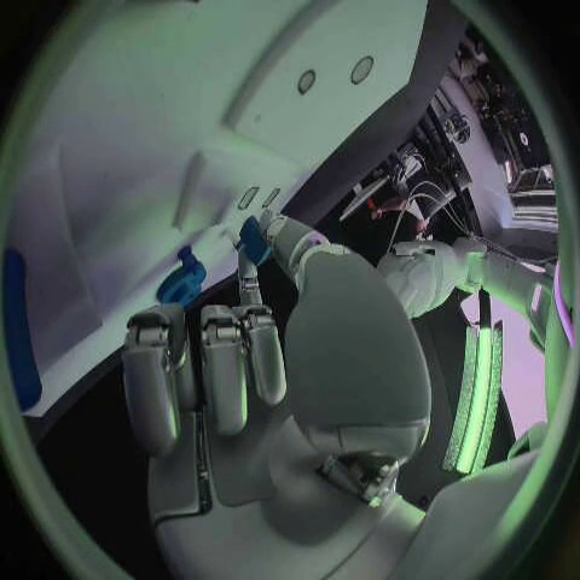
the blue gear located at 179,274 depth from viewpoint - 141mm.
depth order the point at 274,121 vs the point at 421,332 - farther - The point at 421,332.
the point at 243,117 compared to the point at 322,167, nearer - The point at 243,117.
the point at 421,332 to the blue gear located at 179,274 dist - 2678mm.
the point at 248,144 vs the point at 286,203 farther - The point at 286,203.
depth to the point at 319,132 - 113mm.
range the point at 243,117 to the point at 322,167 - 165mm.
